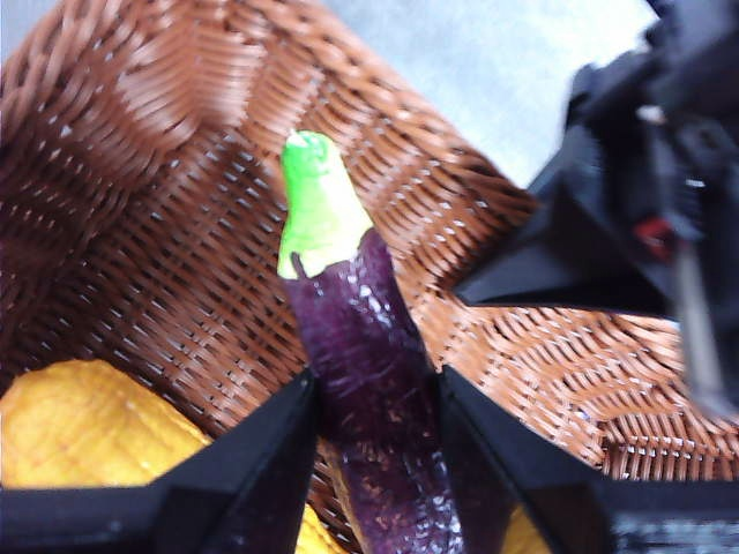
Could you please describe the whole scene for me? A dark purple eggplant with a bright green top sits between two black gripper fingers. Behind it is a brown woven basket, with a bumpy yellow-orange object at the lower left. Part of another blurry black device is visible on the right.
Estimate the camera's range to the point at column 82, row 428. 176 mm
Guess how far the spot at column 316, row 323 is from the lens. 117 mm
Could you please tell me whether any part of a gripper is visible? Yes, black gripper fingers are visible.
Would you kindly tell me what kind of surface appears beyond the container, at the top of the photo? A pale, greyish-white surface appears there.
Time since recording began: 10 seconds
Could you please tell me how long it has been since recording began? 10 seconds
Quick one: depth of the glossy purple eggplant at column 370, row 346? 116 mm
